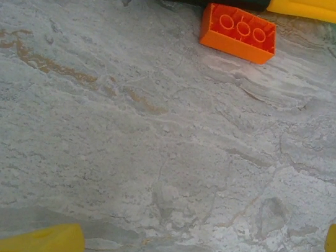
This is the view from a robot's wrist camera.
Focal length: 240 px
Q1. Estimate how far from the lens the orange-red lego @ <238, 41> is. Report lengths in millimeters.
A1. About 196 mm

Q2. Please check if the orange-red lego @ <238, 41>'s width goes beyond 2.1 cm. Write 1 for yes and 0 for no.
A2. 1

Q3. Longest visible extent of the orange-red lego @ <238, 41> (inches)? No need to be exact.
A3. About 3 in

